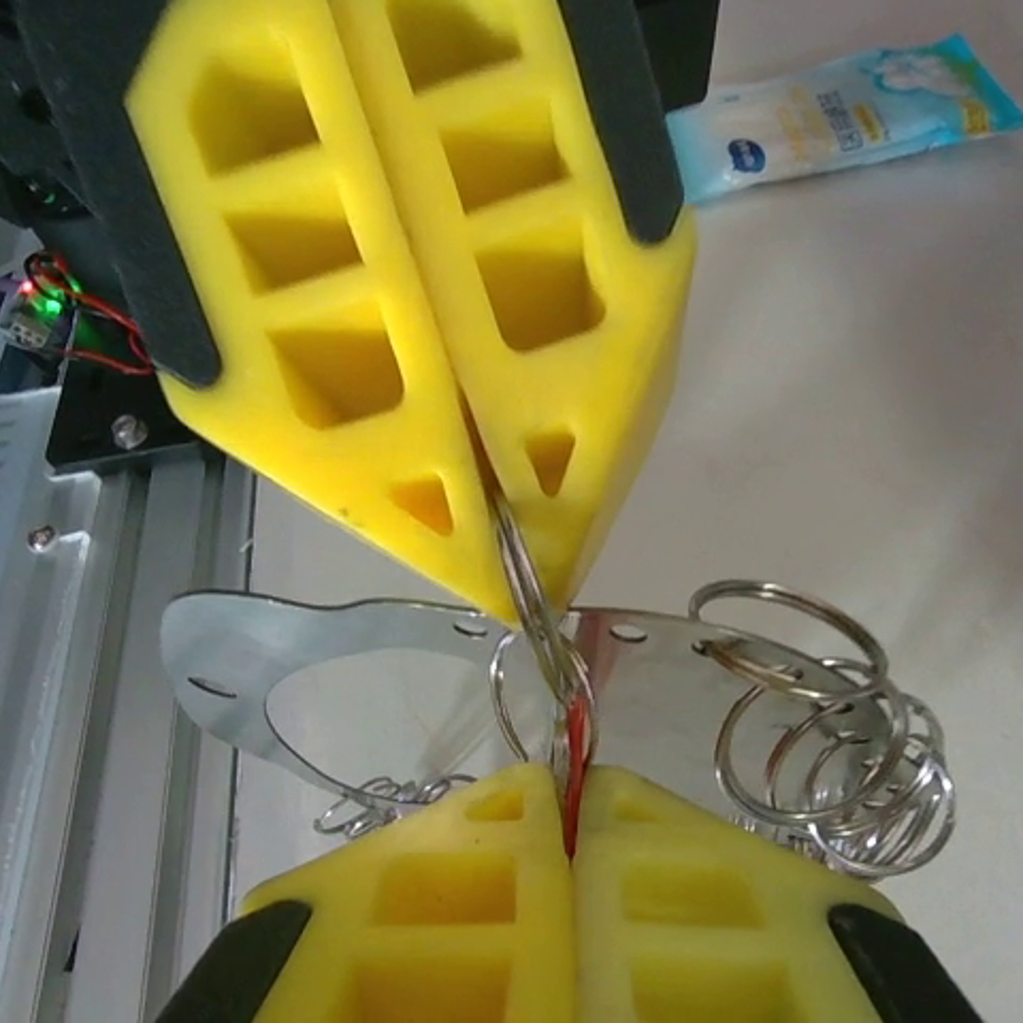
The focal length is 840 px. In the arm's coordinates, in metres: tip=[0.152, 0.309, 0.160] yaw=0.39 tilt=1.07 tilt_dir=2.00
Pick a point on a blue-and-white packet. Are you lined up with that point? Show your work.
Blue-and-white packet: pixel (842, 116)
Spot straight below the gripper: (605, 967)
Gap right in the image ≈ 0.121 m
Gap up in the image ≈ 0.352 m
Image right, in the arm's axes = (cos(yaw), sin(yaw)) = (cos(0.39), sin(0.39)) = (0.925, 0.380)
Image up, in the arm's axes = (-sin(yaw), cos(yaw)) = (-0.380, 0.925)
Move = gap right × image right + gap up × image up = 0.121 × (0.925, 0.380) + 0.352 × (-0.380, 0.925) = (-0.022, 0.372) m
Target = tip + move = (0.152, 0.309) + (-0.022, 0.372) = (0.130, 0.681) m
Length of the move = √((-0.022)² + 0.372²) = 0.373 m
Lined up (within 0.02 m)? 0.373 ≥ 0.02, so no
